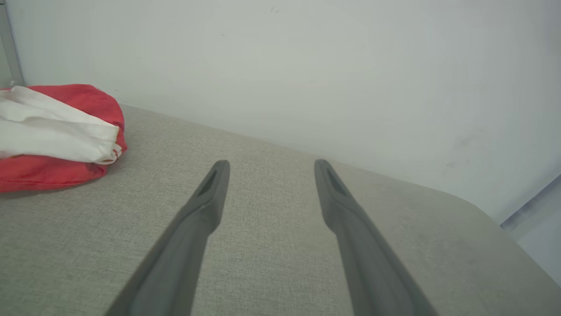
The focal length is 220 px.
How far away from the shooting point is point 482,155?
737 mm

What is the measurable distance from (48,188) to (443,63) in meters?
0.83

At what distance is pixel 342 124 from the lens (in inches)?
26.03

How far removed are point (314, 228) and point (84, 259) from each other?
0.815ft

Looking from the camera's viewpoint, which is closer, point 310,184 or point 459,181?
point 310,184

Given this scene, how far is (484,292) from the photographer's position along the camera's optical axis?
0.969 feet

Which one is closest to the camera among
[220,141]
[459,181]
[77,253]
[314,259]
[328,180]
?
[328,180]

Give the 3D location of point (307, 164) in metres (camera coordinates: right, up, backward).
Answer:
(0.057, -0.028, -0.440)

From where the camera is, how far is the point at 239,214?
273 millimetres

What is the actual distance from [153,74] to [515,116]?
112.0cm

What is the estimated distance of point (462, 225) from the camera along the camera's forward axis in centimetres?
44.2

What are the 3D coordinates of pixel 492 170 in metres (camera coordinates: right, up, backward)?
(0.810, -0.077, -0.777)

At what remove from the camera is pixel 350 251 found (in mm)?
65

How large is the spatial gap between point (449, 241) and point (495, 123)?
0.57 m

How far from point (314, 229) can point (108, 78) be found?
664 millimetres

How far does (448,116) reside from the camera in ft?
2.15

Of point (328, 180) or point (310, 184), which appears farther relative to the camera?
point (310, 184)

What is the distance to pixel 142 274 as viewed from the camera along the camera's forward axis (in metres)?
0.06

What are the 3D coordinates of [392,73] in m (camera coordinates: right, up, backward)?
(0.309, 0.214, -0.582)

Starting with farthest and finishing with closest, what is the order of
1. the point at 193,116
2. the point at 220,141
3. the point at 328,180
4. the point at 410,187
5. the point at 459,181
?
1. the point at 459,181
2. the point at 193,116
3. the point at 410,187
4. the point at 220,141
5. the point at 328,180

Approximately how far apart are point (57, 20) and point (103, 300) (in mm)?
691

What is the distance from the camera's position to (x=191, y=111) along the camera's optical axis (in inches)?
24.73

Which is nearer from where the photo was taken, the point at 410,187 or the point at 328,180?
the point at 328,180
